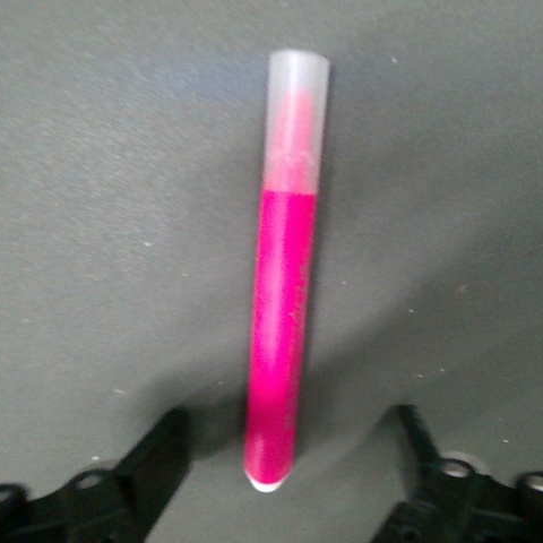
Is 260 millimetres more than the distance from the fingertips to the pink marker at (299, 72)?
Yes.
